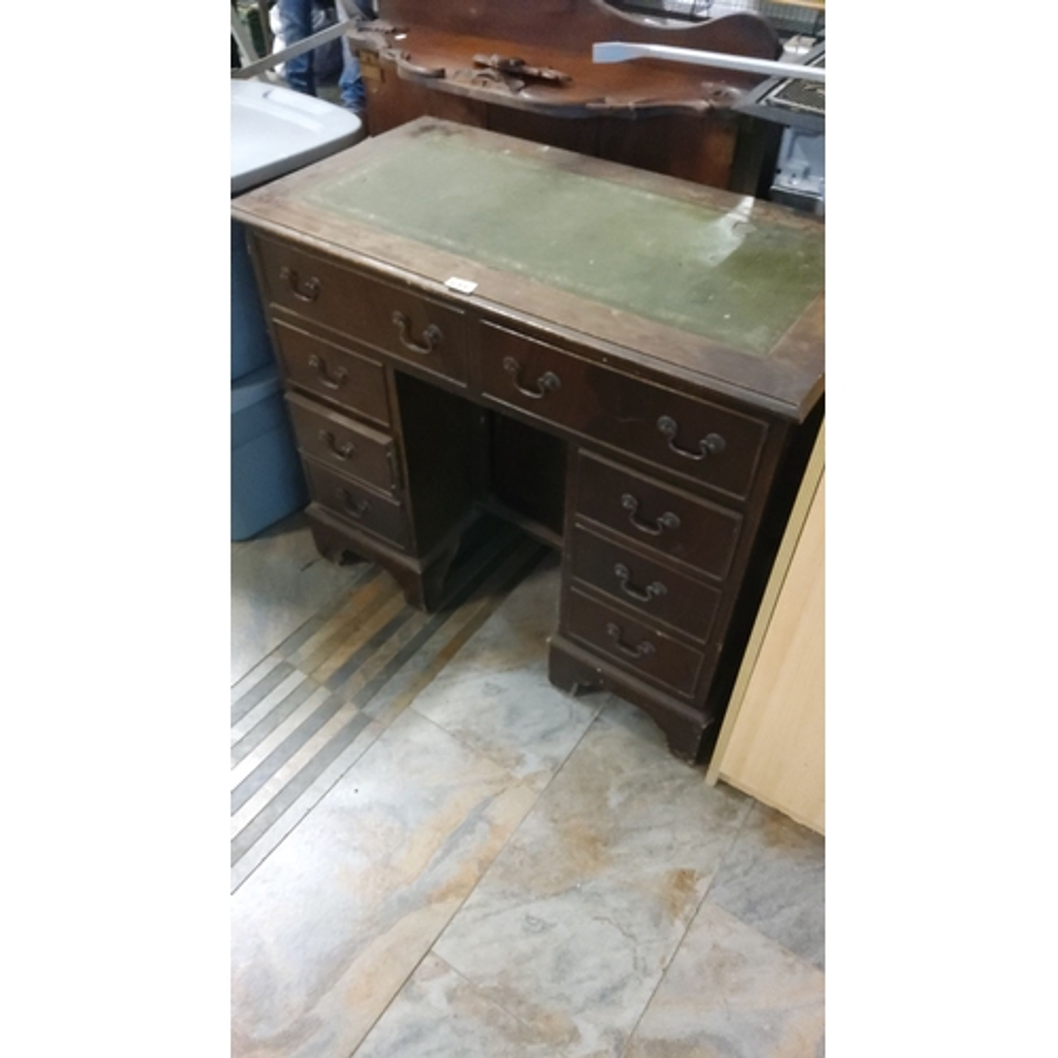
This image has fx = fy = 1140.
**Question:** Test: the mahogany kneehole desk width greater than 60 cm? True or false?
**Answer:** true

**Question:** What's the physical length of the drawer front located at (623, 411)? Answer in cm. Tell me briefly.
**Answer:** 39 cm, roughly.

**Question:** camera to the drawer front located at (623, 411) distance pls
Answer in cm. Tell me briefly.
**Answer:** I'd estimate 149 cm.

